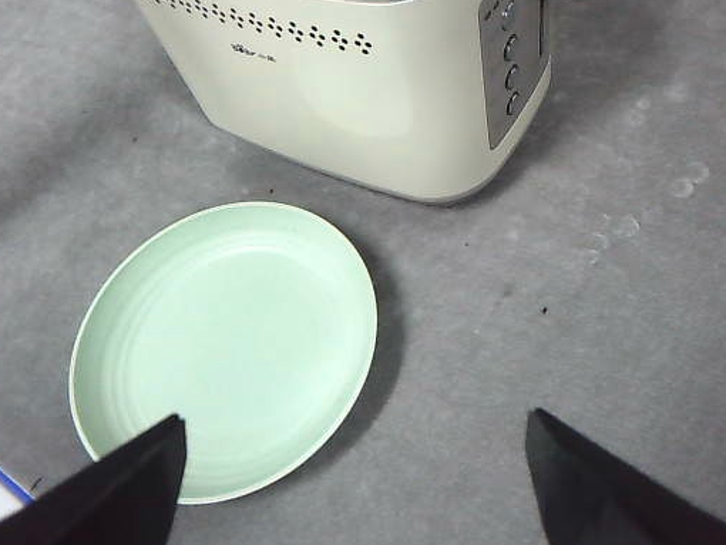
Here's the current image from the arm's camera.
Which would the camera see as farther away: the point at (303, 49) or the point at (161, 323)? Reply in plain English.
Looks like the point at (161, 323).
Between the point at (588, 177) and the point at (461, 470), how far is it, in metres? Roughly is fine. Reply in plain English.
Around 0.21 m.
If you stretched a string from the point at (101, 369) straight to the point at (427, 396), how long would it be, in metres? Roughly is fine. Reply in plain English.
Looks like 0.21 m.
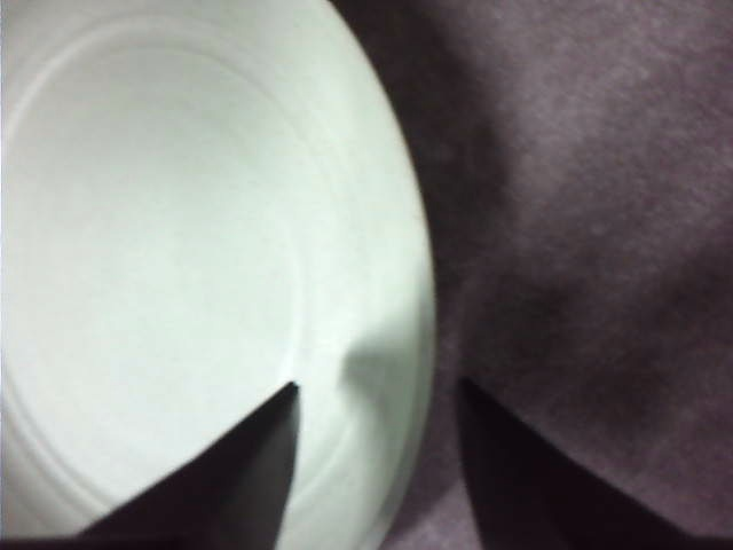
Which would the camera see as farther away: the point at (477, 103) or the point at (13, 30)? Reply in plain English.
Looks like the point at (13, 30).
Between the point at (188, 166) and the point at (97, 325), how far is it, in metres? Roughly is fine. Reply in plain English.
Around 0.06 m.
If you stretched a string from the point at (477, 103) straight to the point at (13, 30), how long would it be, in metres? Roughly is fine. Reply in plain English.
Looks like 0.15 m.
